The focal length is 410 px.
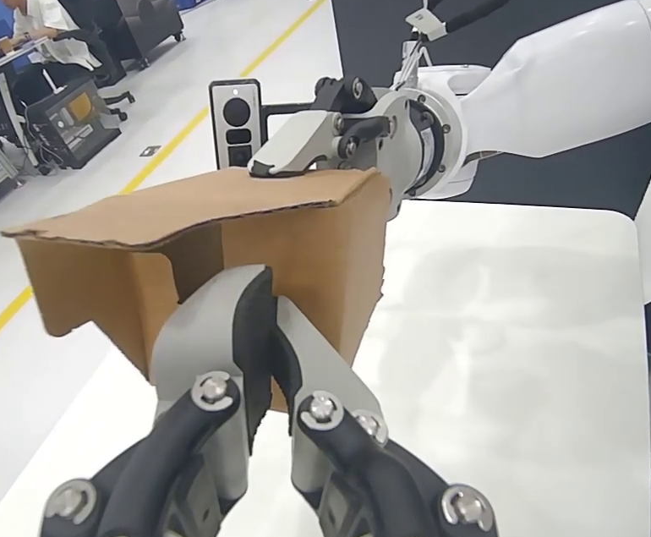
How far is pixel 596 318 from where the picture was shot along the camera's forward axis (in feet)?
1.43

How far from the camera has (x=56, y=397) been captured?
4.265 feet

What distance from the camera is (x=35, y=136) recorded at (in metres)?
2.51

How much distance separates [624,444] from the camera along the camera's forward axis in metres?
0.35

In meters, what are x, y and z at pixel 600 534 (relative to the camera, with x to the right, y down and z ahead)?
(0.210, 0.200, 0.304)

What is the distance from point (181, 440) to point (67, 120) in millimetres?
3168

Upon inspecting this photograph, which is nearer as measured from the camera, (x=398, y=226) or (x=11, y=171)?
(x=398, y=226)

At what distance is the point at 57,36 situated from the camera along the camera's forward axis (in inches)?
101.98

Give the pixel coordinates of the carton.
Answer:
[296,252]

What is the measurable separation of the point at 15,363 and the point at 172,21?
3.94 meters

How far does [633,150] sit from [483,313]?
0.82m

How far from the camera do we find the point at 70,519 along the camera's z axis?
64 millimetres

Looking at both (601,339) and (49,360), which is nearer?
(601,339)

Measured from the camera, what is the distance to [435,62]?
0.99m

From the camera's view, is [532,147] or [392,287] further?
[392,287]

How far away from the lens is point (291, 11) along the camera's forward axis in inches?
157.82

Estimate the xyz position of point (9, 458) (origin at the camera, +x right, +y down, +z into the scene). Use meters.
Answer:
(-1.062, 0.639, 1.155)

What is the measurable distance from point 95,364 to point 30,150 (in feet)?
6.67
